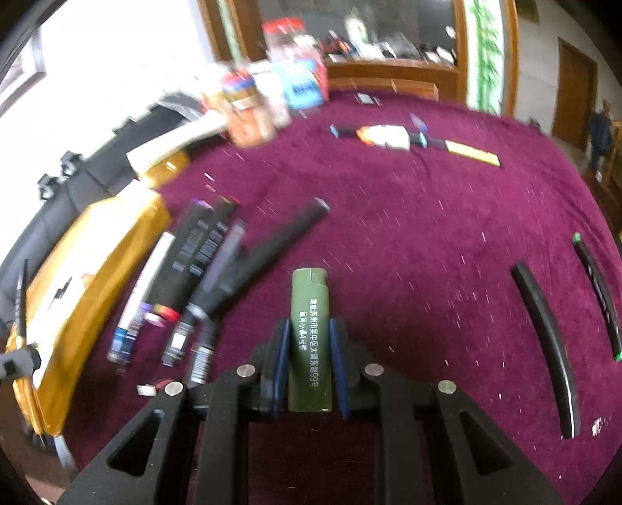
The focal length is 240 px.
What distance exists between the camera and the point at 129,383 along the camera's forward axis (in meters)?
0.130

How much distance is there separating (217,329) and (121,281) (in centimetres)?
14.0

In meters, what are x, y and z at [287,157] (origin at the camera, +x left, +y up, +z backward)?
(0.031, 0.143, -0.308)

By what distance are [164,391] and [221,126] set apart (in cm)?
44.0

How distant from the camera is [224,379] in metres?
0.069

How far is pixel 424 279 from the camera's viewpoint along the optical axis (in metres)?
0.155

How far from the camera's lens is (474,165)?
24.4 centimetres

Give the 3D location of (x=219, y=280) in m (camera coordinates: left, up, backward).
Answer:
(0.065, -0.014, -0.162)

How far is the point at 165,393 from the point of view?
2.26 inches

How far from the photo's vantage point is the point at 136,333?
0.159m

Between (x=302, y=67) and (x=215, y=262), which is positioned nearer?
(x=215, y=262)

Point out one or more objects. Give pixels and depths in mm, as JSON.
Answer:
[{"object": "maroon tablecloth", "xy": [389, 241], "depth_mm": 183}, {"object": "green lighter", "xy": [310, 334], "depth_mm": 112}]

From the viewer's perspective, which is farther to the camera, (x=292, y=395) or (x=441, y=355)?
(x=441, y=355)

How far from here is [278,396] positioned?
2.71 inches

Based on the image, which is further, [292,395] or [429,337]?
[429,337]

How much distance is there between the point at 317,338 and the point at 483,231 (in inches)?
6.96

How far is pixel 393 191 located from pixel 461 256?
98 mm

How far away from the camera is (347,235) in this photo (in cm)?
19.4
